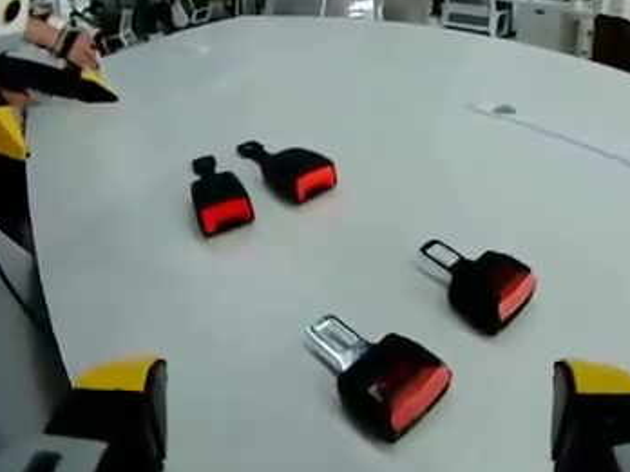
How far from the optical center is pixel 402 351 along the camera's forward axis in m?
0.196

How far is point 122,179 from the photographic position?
0.437 m

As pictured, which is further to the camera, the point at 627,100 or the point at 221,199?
the point at 627,100

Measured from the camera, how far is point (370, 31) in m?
1.044

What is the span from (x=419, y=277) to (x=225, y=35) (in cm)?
131.1

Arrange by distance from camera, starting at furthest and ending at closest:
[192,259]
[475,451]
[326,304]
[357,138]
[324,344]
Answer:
[357,138] > [192,259] > [326,304] > [324,344] > [475,451]

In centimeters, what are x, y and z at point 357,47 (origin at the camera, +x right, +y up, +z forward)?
(10.2, 46.7, 86.5)

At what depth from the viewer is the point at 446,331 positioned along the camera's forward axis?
0.234 metres

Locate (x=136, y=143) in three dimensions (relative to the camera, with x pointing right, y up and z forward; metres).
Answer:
(-0.272, 0.133, 0.522)

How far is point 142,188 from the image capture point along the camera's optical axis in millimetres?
411

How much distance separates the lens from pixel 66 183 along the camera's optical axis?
44.9cm

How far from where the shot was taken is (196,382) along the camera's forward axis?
0.222 metres

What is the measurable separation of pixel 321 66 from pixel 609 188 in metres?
0.606

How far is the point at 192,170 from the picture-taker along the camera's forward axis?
43.2cm

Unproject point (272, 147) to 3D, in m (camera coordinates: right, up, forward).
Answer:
(-0.053, 0.108, 0.459)

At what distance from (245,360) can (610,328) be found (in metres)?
0.252

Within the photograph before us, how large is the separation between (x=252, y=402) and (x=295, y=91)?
538mm

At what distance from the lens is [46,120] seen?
721 mm

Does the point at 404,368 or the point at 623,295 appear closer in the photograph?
the point at 404,368

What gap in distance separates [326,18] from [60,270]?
1.368 m

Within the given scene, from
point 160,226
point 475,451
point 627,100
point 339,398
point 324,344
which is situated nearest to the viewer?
point 475,451

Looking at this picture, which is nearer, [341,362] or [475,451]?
[475,451]

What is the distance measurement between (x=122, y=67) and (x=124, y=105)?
497 mm
